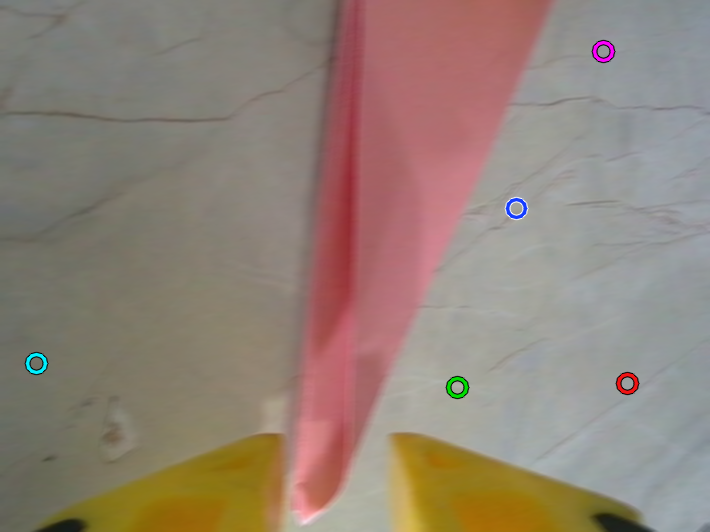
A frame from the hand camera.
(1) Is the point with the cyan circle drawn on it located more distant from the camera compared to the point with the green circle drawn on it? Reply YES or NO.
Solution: NO.
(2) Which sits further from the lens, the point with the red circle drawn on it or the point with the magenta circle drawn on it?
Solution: The point with the red circle drawn on it.
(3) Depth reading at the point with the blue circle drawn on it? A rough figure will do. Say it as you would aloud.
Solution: One hundred twenty millimetres.
